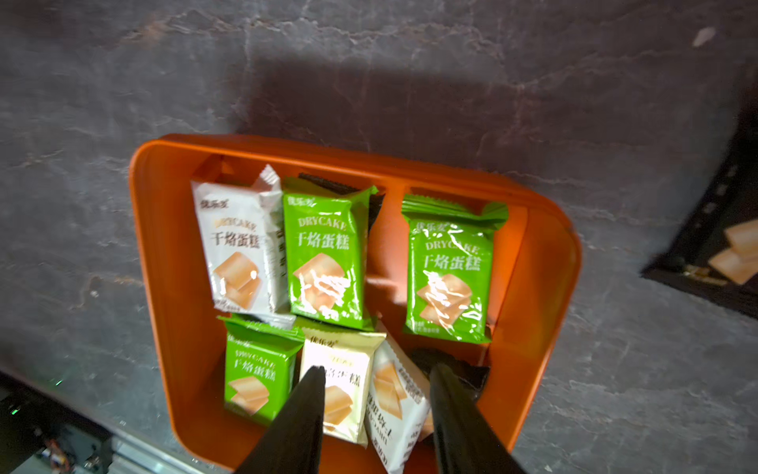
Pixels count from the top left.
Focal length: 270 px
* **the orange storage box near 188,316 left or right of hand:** Left
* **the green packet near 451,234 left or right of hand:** Right
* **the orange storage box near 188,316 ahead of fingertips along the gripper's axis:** 6.2 centimeters
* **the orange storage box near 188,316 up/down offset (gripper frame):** Down: 2.9 centimeters
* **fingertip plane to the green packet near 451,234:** 6.8 centimeters
